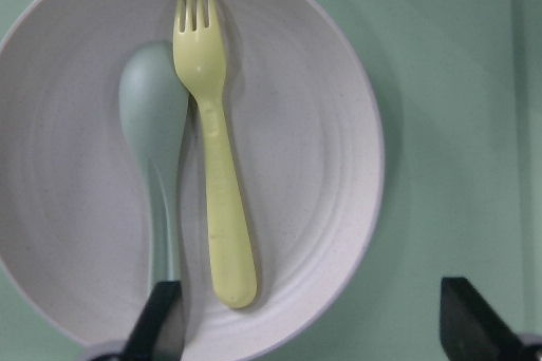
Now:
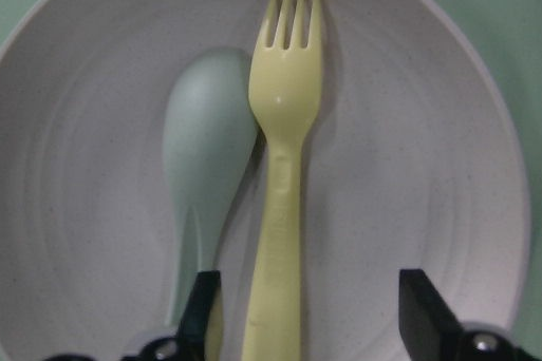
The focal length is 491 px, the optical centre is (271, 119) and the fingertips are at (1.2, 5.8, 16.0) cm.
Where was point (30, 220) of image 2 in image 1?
[31, 201]
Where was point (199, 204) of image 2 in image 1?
[155, 156]
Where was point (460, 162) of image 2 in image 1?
[333, 86]
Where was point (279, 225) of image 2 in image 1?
[217, 159]
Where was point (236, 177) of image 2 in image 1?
[179, 132]
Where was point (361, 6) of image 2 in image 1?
out of view
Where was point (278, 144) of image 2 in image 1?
[204, 100]
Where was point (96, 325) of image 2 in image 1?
[98, 272]
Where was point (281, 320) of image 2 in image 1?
[233, 230]
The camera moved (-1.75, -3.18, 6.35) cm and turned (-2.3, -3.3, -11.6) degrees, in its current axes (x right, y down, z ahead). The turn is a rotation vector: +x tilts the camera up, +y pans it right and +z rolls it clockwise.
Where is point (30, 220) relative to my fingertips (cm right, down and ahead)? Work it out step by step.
Same point in image 1: (31, 201)
Lens distortion: small
With the camera's turn undone = (31, 201) rotated by (2.3, 3.3, 11.6) degrees = (57, 134)
Disparity in y = 134 − 220 = -86 px
Pixels from centre = 134 − 119 = 15 px
Depth = (focal length × move down − pixels from centre × move ahead) ÷ disparity = (491 × (-3.18) − 15 × 6.35) ÷ (-86) = (-1561.38 − 95.25) ÷ (-86) = -1656.63 ÷ (-86) = 19.3 cm
Right of the camera = (x − centre x) × depth ÷ focal length = (30 − 271) × 19.3 ÷ 491 = -9.5 cm
Down from the camera = (y − centre y) × depth ÷ focal length = (220 − 119) × 19.3 ÷ 491 = 4.0 cm
From the fingertips = (right, down, depth) − fingertips = (-9.5, 4.0, 19.3) − (1.2, 5.8, 16.0) = (-10.7, -1.8, 3.3) cm
Is that point where the fingertips would close? no
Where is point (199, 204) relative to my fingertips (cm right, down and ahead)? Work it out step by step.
Same point in image 1: (155, 156)
Lens distortion: small
With the camera's turn undone = (155, 156) rotated by (2.3, 3.3, 11.6) degrees = (181, 115)
Disparity in y = 115 − 204 = -89 px
Pixels from centre = 115 − 119 = -4 px
Depth = (focal length × move down − pixels from centre × move ahead) ÷ disparity = (491 × (-3.18) − (-4) × 6.35) ÷ (-89) = (-1561.38 − (-25.4)) ÷ (-89) = -1535.98 ÷ (-89) = 17.3 cm
Right of the camera = (x − centre x) × depth ÷ focal length = (199 − 271) × 17.3 ÷ 491 = -2.5 cm
Down from the camera = (y − centre y) × depth ÷ focal length = (204 − 119) × 17.3 ÷ 491 = 3.0 cm
From the fingertips = (right, down, depth) − fingertips = (-2.5, 3.0, 17.3) − (1.2, 5.8, 16.0) = (-3.7, -2.8, 1.3) cm
Is that point where the fingertips would close? no
